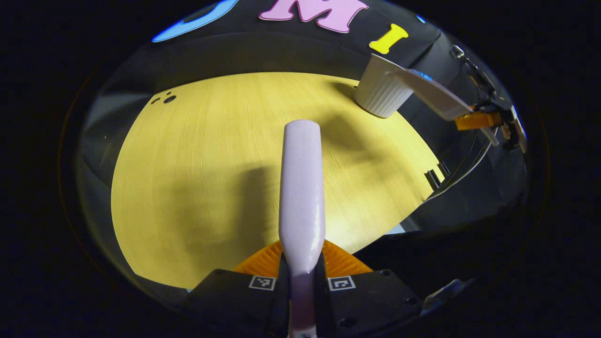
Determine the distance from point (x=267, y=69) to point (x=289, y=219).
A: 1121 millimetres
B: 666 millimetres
B
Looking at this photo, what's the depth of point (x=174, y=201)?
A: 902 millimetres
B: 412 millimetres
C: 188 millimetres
C
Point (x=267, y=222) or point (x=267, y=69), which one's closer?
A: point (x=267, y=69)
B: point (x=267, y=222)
B
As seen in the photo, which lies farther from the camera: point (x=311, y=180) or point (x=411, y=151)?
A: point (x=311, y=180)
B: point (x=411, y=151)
B
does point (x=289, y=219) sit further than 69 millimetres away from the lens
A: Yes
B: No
A
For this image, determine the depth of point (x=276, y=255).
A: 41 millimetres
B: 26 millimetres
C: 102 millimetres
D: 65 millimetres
C
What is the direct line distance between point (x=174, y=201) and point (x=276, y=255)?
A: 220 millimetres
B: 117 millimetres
A
